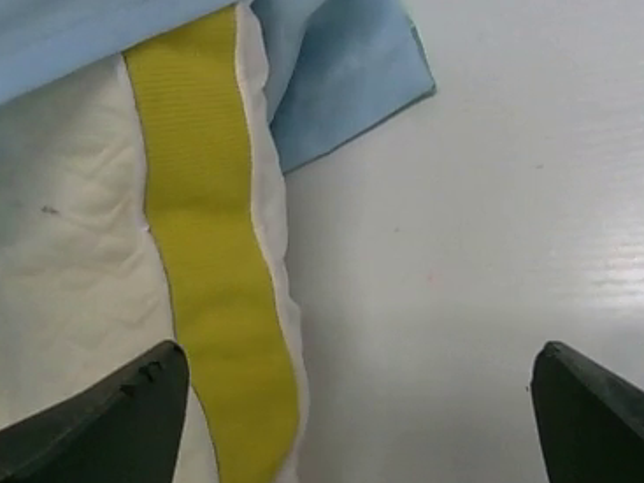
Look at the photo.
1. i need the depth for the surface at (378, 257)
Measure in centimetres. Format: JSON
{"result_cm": 28}
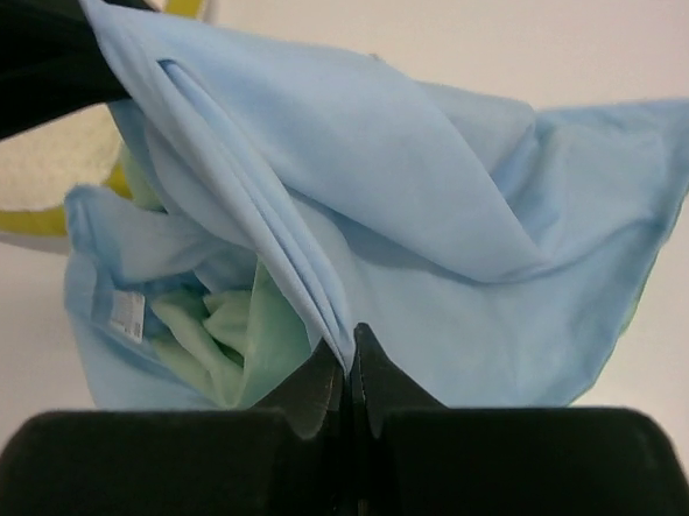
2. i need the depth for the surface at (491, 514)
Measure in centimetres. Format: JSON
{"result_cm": 3}
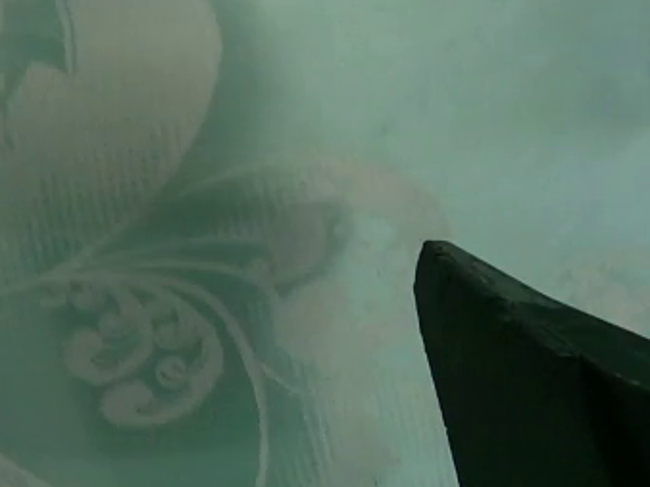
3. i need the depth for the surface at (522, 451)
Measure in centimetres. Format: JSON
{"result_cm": 11}
